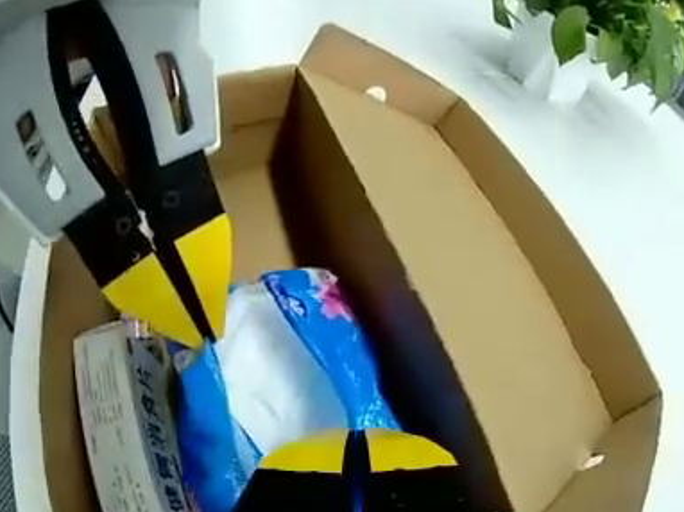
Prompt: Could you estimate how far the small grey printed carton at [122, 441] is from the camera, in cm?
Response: 11.9 centimetres.

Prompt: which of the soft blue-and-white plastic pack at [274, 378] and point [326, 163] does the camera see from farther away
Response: Point [326, 163].

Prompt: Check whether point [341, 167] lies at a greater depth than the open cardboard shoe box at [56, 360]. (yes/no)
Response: Yes.

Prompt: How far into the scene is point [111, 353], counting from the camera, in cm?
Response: 14.0 centimetres.

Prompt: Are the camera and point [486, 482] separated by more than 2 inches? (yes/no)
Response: Yes.

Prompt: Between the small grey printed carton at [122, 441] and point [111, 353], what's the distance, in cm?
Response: 4.0 centimetres.

